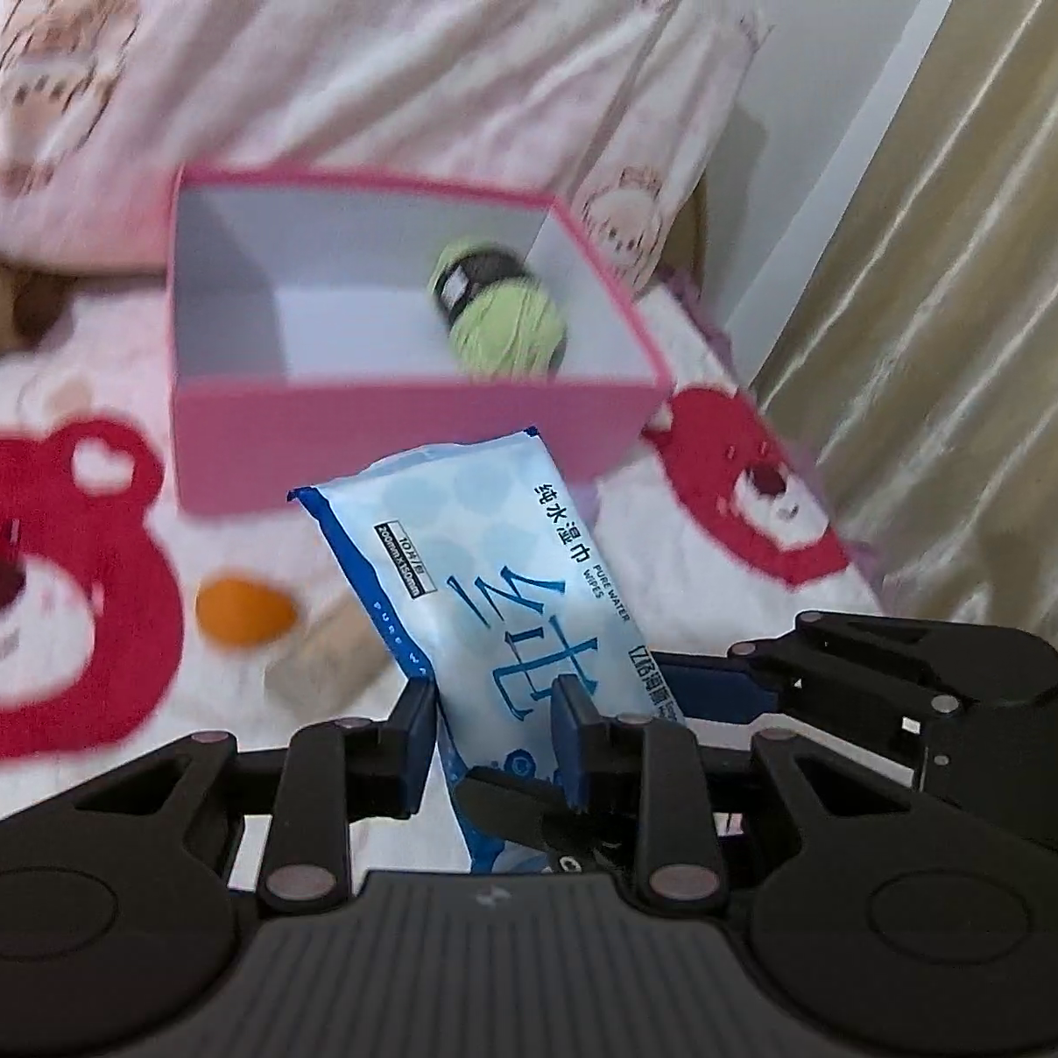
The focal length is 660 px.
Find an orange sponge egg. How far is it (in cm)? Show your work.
Location: (240, 608)
Opposite edges: (247, 577), (247, 651)
Apparent size = 651 - 577 = 74 px
Real size ~ 3.7 cm
Distance = focal length * real size / apparent size = 660 * 3.7 / 74 = 33.0 cm
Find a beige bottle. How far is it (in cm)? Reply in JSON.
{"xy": [323, 663], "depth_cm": 30.8}
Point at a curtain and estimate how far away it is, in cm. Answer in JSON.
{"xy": [1006, 263], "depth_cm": 50.1}
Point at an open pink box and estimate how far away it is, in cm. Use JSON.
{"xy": [394, 420], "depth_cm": 32.0}
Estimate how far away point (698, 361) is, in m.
0.58
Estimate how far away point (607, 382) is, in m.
0.35
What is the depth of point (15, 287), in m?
0.32
